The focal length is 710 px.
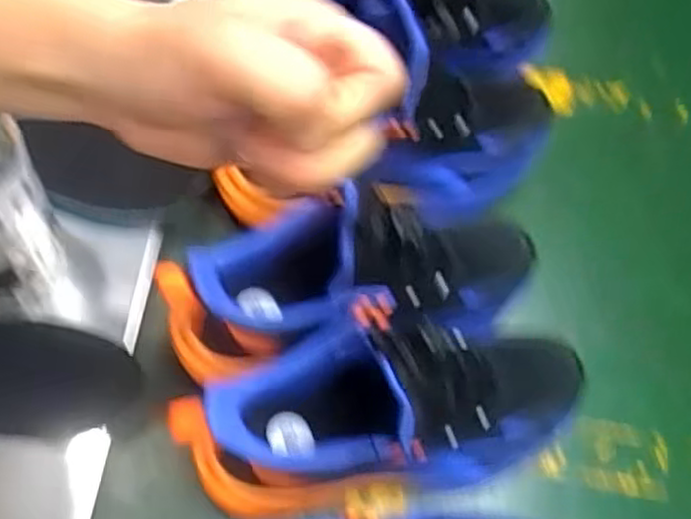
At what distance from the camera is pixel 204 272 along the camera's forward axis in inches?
15.36

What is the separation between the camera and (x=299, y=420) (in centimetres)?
42.9

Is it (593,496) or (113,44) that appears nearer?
(113,44)

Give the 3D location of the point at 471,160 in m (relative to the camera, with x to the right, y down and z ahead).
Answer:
(0.085, -0.065, 0.540)

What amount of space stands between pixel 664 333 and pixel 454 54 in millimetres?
253

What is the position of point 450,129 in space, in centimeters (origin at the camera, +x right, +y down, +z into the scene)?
(6.8, -8.5, 52.4)

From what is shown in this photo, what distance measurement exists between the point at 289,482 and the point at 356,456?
6.4cm

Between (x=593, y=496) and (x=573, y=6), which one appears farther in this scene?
(x=573, y=6)

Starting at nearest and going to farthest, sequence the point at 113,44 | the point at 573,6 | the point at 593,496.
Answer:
the point at 113,44, the point at 593,496, the point at 573,6

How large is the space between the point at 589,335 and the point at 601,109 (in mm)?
224

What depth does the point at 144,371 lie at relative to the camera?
446mm

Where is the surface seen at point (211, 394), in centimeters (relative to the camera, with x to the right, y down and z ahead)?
(-7.2, 7.3, 36.4)

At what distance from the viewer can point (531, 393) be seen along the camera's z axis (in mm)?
445

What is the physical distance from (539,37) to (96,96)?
1.512 ft

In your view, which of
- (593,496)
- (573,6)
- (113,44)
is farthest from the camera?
(573,6)

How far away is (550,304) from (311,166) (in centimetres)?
31.3

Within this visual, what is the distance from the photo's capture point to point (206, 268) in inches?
15.45

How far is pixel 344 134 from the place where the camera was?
24.5 centimetres

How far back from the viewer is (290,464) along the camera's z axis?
368mm

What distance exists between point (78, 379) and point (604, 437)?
1.174 feet

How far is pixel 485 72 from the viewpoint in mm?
583

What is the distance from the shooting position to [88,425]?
0.426 metres
